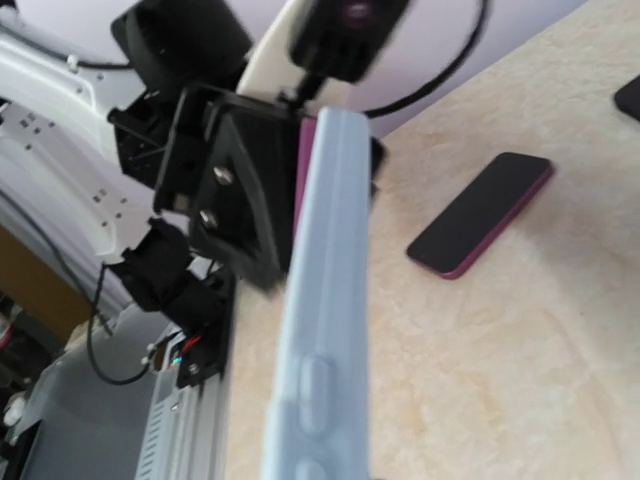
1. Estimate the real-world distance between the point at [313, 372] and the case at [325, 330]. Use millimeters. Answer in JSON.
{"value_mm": 8}
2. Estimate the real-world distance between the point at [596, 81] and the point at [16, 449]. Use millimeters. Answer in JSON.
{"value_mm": 953}
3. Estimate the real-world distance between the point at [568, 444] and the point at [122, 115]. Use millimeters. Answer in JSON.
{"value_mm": 347}
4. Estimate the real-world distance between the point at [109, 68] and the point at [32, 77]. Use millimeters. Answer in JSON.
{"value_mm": 59}
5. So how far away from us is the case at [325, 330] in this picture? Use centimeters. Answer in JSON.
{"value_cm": 7.0}
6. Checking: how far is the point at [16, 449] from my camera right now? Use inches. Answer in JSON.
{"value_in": 28.3}
